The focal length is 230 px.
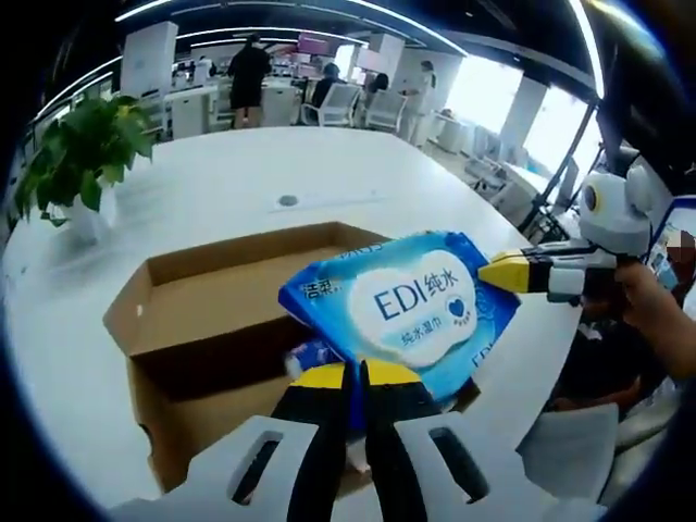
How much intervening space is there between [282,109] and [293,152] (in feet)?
7.811

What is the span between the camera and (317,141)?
746 mm

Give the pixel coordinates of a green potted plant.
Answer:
(76, 152)

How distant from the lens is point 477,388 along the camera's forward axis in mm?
169

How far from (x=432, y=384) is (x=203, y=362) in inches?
7.72

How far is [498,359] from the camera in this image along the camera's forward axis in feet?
0.974

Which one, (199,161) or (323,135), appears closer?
(199,161)

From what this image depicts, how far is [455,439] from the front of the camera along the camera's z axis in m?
0.047

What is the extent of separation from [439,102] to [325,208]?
5.085 meters

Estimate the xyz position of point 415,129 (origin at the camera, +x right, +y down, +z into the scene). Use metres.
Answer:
(0.939, -2.045, 3.149)

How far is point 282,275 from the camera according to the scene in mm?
275

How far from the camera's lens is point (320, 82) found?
1.912 metres

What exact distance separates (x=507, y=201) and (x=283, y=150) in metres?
2.236

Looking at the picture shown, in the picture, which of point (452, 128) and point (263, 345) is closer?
point (263, 345)

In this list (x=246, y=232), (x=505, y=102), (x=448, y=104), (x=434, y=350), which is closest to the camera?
(x=434, y=350)

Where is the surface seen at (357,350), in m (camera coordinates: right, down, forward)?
(0.000, 0.047, 0.112)

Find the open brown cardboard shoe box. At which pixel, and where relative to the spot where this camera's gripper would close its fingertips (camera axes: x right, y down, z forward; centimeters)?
(207,315), offset (-14.3, 0.5, 6.1)

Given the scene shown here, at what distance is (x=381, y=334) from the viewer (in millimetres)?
121

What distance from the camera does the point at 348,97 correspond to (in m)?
2.113

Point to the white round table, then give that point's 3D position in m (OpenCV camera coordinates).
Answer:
(218, 179), at (-0.335, -0.191, 0.458)
